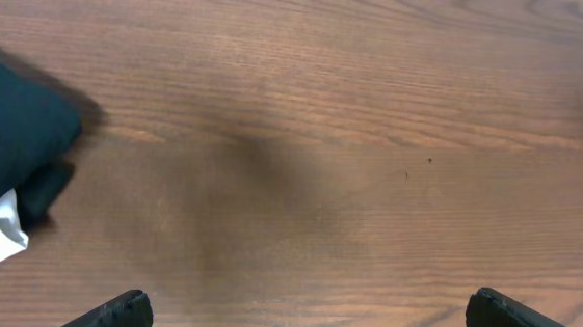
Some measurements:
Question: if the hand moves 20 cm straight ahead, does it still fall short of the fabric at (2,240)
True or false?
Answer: false

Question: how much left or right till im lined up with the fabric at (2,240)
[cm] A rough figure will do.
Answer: left 21 cm

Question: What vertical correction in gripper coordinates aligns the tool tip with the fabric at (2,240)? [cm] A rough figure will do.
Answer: down 6 cm

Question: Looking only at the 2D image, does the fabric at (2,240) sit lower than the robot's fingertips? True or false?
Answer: false

